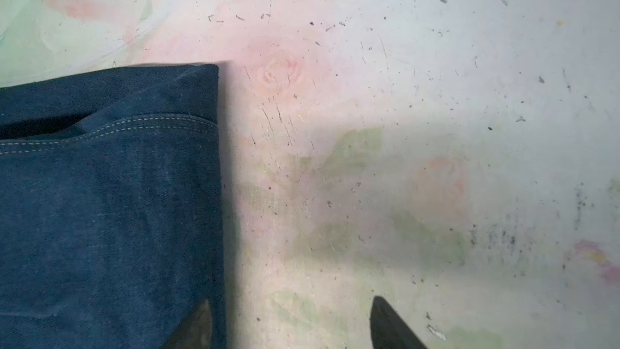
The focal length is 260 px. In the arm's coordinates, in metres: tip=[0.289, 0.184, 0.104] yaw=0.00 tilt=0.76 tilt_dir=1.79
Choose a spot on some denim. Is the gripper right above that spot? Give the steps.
Denim: at (68, 205)
Spot straight below the gripper: (311, 274)
Error right in the image ~ -0.148 m
Error up in the image ~ 0.041 m
Image right, in the arm's axes = (cos(yaw), sin(yaw)) = (cos(0.00), sin(0.00)) = (1.000, 0.000)
Image up, in the arm's axes = (-sin(yaw), cos(yaw)) = (0.000, 1.000)
Move = error right * image right + error up * image up = -0.148 * (1.000, 0.000) + 0.041 * (0.000, 1.000) = (-0.148, 0.041) m
Goal = tip + move = (0.289, 0.184) + (-0.148, 0.041) = (0.141, 0.225) m
Distance to move = sqrt((-0.148)**2 + 0.041**2) = 0.154 m
Lined up (within 0.02 m)? 0.154 >= 0.02, so no
